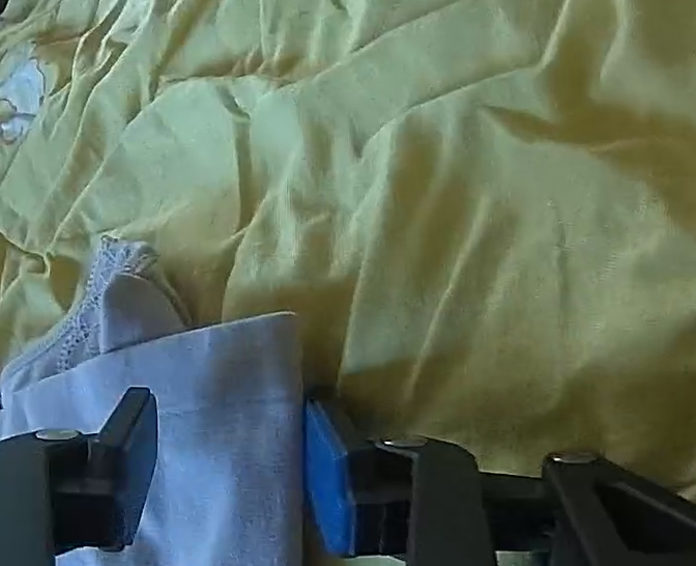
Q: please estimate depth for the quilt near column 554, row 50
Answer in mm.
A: 134
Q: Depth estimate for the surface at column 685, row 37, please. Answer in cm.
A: 11.3
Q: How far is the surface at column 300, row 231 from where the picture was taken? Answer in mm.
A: 176
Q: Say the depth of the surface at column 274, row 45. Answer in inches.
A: 7.9
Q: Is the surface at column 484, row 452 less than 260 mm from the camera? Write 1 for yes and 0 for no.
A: 1
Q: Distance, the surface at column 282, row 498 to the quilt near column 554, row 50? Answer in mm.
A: 94
